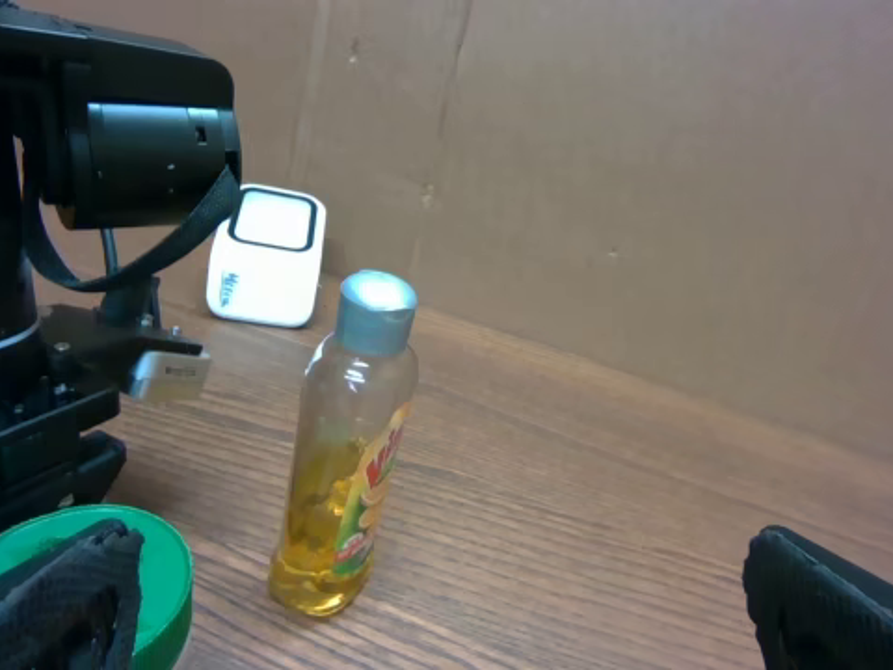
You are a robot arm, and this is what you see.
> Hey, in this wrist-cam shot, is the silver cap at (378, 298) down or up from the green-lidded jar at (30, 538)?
up
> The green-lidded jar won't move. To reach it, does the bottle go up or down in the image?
down
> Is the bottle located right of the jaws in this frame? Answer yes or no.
no
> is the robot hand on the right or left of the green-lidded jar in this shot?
right
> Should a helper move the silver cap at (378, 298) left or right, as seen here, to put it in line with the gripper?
right
